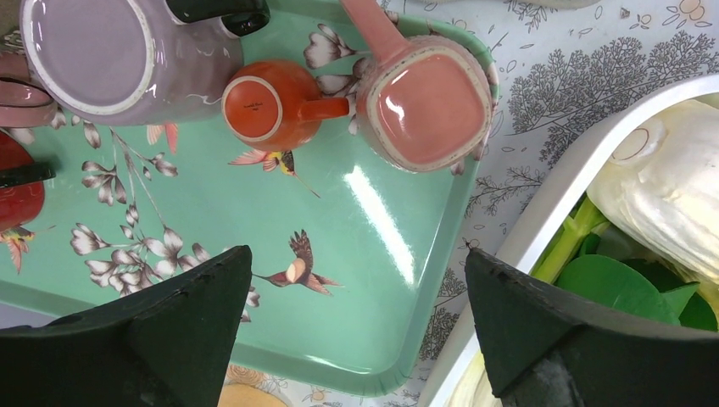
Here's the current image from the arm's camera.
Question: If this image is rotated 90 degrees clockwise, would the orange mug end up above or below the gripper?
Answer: above

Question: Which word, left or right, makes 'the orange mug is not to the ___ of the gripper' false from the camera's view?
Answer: left

